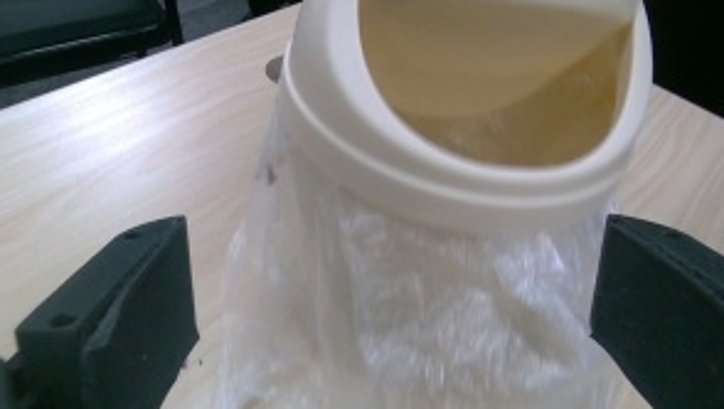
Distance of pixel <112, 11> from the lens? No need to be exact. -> 0.89 meters
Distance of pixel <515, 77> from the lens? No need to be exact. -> 0.21 meters
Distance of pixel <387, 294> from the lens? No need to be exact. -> 0.18 meters
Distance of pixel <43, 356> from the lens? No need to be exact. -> 0.06 meters
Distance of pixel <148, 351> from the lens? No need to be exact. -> 0.08 meters
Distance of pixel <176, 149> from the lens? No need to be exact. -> 0.35 meters
